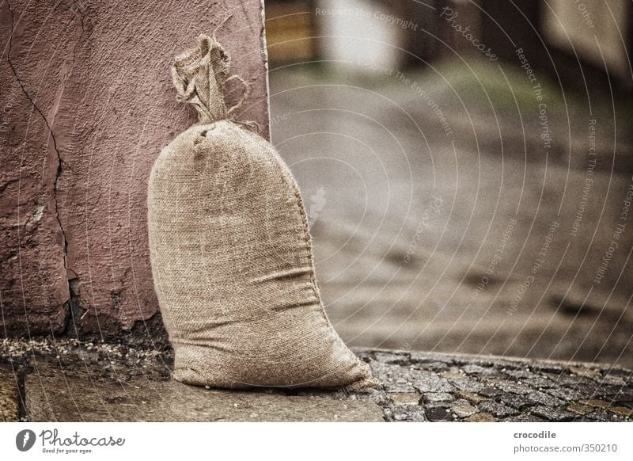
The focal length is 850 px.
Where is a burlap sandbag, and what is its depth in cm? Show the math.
Position in the image: (236, 252)
Edge pixels: (179, 57), (276, 385)
Size in the image = √((276 − 179)² + (385 − 57)²) = 342 px
Real size ≈ 59.9 cm
Depth = focal length × real size / size in the image = 850 × 59.9 / 342 = 148.9 cm
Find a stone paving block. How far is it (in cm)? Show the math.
Position in the image: (174, 401)
Edge pixels: (28, 394), (380, 413)
Size in the image = √((380 − 28)² + (413 − 394)²) = 353 px
Real size ≈ 61.1 cm
Depth = focal length × real size / size in the image = 850 × 61.1 / 353 = 147.1 cm
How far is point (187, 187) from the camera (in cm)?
147.7
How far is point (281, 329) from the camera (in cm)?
147.4
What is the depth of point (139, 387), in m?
1.518
